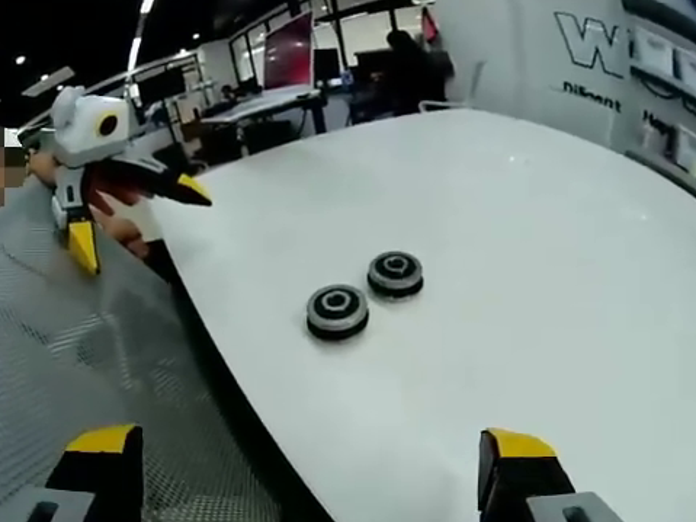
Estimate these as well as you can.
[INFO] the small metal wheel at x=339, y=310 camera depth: 200 mm.
